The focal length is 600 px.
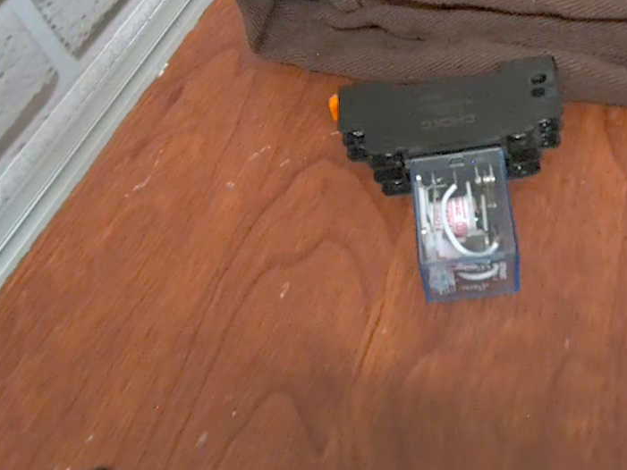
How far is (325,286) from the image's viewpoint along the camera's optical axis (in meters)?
0.19

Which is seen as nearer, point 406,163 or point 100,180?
point 406,163

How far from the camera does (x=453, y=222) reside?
0.538 feet

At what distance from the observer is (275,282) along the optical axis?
0.19m

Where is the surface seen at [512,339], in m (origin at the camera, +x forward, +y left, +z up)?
(0.161, -0.054, -0.026)

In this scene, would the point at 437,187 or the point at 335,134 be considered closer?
the point at 437,187

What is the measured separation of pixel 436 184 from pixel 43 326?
5.08 inches

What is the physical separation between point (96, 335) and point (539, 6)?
16.8 centimetres

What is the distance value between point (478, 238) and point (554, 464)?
0.05 meters

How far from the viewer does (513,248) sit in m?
0.15

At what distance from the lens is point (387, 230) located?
190 mm

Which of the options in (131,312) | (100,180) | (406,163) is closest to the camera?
(406,163)

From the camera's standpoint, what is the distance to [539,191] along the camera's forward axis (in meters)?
0.18

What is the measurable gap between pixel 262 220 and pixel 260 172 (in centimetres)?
1.9

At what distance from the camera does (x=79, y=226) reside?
22.8 cm

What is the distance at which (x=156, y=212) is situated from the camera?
221mm

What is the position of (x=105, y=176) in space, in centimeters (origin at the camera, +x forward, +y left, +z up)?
(23.7, 7.3, 2.2)

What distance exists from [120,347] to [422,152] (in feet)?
0.34

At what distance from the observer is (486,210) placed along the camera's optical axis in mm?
162

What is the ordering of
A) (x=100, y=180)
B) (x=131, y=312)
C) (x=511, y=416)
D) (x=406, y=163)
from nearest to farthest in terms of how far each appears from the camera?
1. (x=511, y=416)
2. (x=406, y=163)
3. (x=131, y=312)
4. (x=100, y=180)

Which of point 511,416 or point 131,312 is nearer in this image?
point 511,416

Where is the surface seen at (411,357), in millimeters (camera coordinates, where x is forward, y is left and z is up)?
(168, -28, -31)

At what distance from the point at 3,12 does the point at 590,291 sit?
0.27 meters
